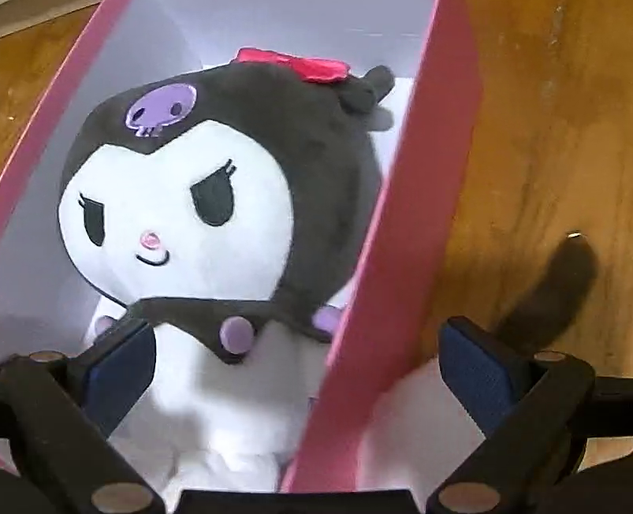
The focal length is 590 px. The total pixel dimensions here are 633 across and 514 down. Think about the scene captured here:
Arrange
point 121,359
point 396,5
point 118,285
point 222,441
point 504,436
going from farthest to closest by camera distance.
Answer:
point 396,5, point 118,285, point 222,441, point 121,359, point 504,436

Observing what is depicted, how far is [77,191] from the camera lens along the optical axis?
0.798 ft

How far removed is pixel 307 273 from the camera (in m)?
0.24

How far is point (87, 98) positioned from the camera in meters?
0.31

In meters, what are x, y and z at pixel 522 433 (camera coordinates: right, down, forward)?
(0.027, 0.024, 0.073)

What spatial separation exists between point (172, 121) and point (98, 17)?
0.12 metres

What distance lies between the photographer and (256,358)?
224mm

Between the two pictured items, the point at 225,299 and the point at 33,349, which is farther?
the point at 33,349

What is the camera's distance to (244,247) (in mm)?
223

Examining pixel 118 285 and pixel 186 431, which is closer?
pixel 186 431

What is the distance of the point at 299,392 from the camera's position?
0.23 meters

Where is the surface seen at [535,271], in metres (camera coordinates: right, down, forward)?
(0.107, 0.009, 0.273)

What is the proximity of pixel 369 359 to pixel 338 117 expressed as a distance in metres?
0.11

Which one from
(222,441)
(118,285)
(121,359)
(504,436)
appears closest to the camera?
(504,436)

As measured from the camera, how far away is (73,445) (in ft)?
0.22

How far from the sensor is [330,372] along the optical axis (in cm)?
17.6

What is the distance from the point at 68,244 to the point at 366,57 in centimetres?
19.6

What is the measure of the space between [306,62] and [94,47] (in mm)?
132

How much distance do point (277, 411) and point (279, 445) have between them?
0.52 inches

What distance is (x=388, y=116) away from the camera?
1.079 ft

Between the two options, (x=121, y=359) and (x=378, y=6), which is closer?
(x=121, y=359)

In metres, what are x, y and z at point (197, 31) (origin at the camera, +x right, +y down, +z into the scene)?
(-0.077, -0.145, 0.357)

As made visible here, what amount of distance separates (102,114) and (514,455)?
245 millimetres
